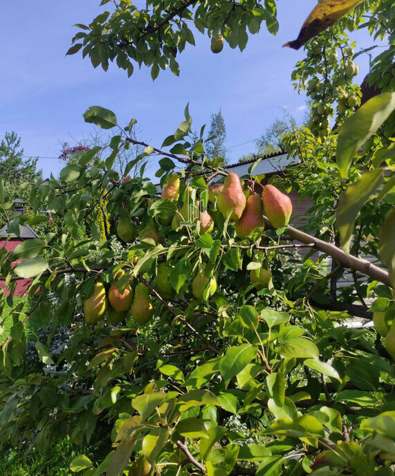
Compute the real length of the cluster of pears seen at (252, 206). 160 mm
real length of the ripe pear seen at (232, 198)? 94 mm
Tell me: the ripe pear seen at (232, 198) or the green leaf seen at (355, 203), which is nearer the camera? The green leaf
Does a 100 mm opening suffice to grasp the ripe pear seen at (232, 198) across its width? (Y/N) Y
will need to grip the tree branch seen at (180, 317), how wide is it 8 mm
